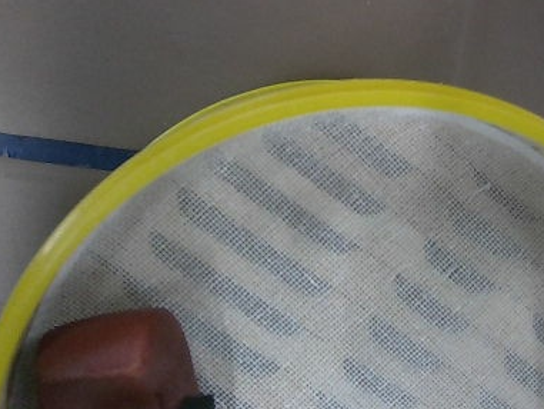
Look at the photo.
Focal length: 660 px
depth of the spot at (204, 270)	21 centimeters
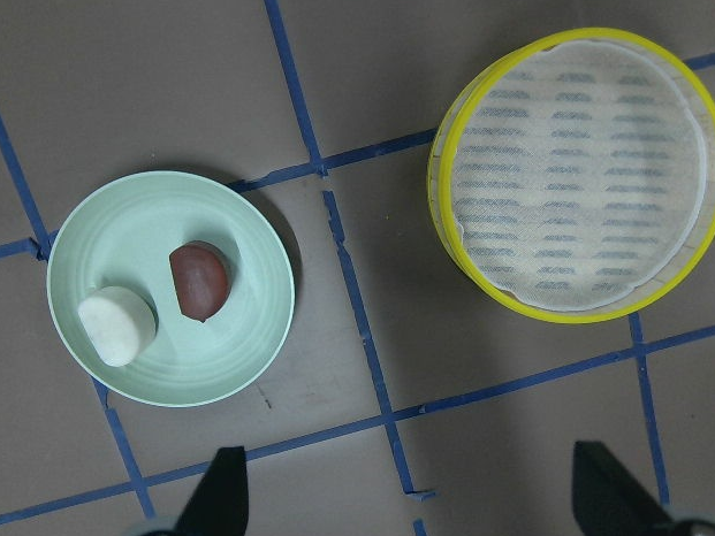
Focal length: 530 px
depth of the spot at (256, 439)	50 centimeters
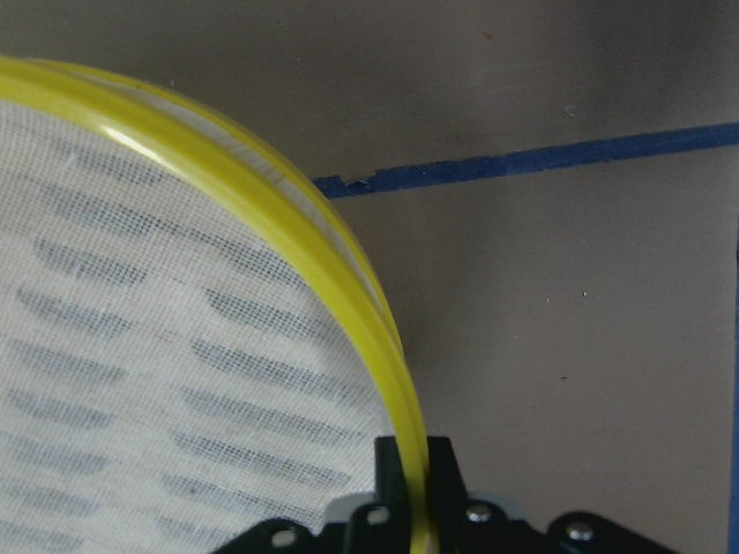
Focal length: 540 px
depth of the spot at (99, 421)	16 centimeters
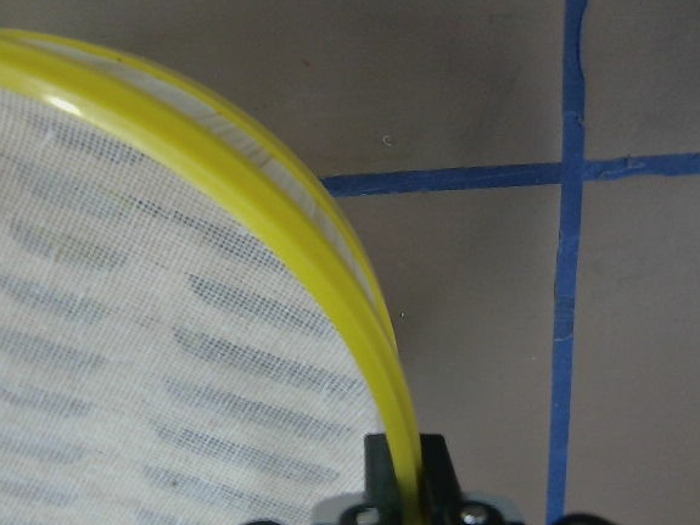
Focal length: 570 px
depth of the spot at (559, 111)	25 centimeters
